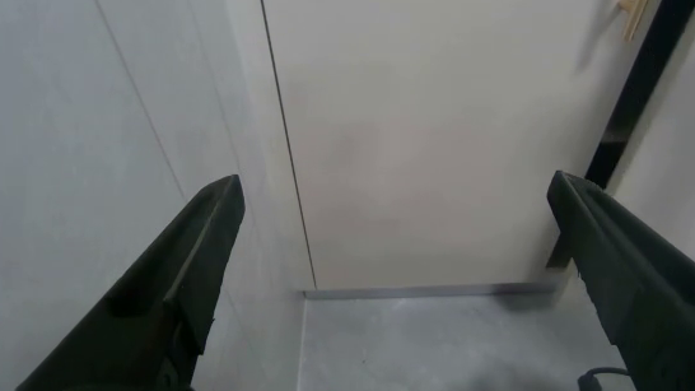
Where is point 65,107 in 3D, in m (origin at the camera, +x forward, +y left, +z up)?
(0.186, 0.122, 0.038)

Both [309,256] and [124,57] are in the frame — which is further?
[309,256]

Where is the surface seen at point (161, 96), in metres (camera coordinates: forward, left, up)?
(0.271, 0.118, 0.063)

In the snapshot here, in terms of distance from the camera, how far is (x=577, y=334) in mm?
744

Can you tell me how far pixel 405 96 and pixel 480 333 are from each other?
1.634ft

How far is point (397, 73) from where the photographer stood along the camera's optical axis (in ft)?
1.526

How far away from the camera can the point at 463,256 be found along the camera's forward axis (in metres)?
0.701

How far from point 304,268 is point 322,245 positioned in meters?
0.069

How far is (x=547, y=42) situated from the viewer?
1.444 ft

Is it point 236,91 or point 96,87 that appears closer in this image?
point 96,87

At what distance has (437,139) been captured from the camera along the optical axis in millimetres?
529

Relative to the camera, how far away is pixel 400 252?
2.268 feet

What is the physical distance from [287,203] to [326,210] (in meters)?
0.058

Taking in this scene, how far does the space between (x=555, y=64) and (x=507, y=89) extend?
57 mm

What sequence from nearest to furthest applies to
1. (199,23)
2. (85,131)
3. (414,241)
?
(85,131) → (199,23) → (414,241)

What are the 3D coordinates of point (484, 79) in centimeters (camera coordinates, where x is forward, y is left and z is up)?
(47.0, -15.7, 13.2)

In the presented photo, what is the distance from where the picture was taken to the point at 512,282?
744 mm

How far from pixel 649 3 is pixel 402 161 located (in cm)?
31.2

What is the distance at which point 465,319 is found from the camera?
781 millimetres

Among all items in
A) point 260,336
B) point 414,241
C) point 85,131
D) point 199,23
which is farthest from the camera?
point 414,241

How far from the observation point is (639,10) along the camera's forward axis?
402mm

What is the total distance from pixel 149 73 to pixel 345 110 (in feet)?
0.879

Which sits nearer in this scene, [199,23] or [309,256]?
[199,23]
